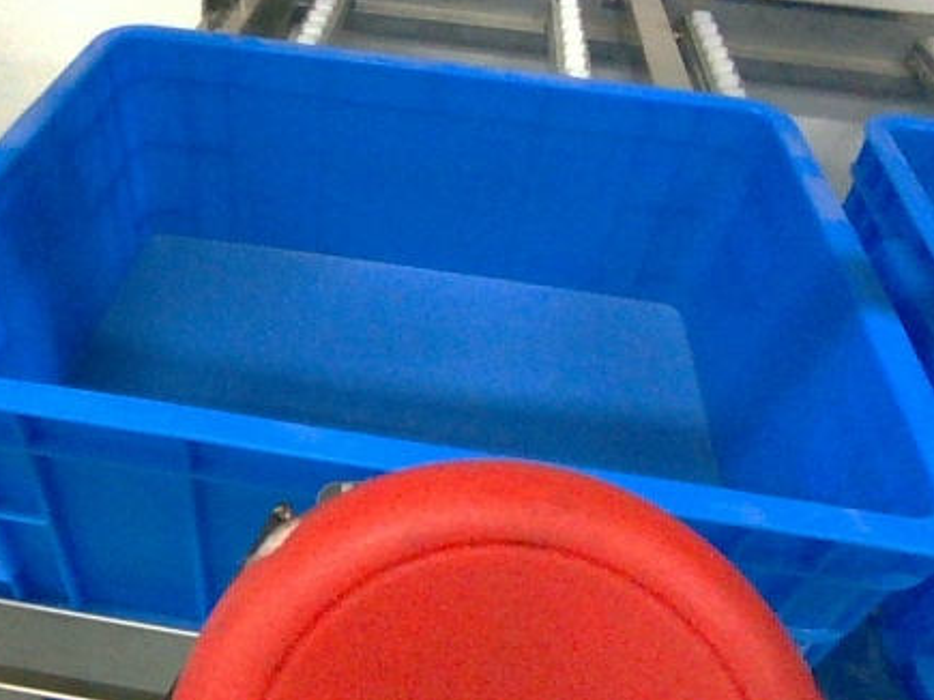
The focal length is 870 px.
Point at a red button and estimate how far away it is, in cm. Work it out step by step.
Pixel: (505, 662)
Endpoints: (196, 647), (795, 647)
Size in pixels = 795 - 196 = 599 px
Actual size ≈ 5.1 cm
Depth = focal length × actual size / size in pixels = 870 × 5.1 / 599 = 7.4 cm
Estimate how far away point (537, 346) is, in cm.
57.7
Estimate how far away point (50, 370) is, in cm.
50.8
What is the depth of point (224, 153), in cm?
58.7
